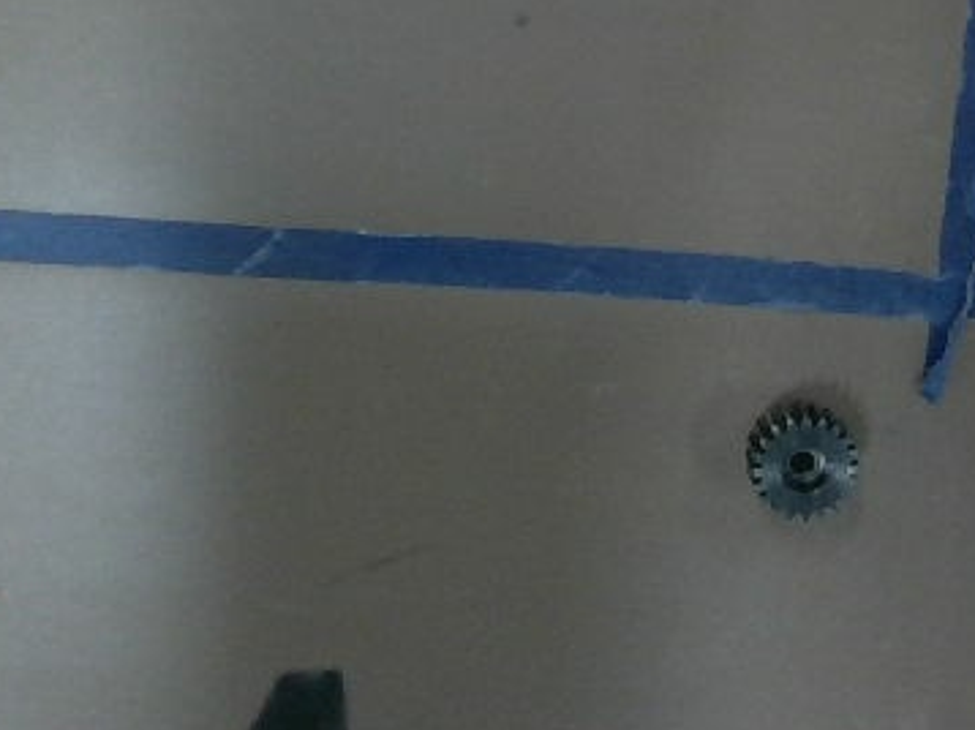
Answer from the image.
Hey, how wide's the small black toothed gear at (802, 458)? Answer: roughly 2.2 centimetres
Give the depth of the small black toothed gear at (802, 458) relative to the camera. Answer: roughly 25.7 centimetres
